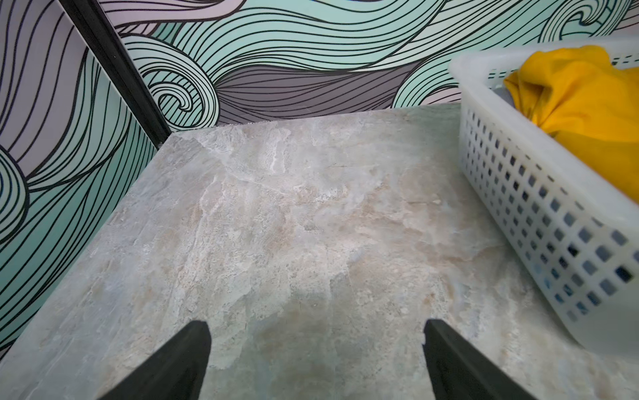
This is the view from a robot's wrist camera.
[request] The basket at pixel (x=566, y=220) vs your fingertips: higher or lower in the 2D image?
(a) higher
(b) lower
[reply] a
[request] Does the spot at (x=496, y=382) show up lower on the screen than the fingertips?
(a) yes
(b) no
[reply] a
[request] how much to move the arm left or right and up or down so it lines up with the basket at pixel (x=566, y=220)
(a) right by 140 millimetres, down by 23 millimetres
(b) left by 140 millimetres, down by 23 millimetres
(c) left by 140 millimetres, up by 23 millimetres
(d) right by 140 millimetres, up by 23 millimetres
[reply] d
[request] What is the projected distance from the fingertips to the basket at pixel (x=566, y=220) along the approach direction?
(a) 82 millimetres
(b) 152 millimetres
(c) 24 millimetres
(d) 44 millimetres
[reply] d
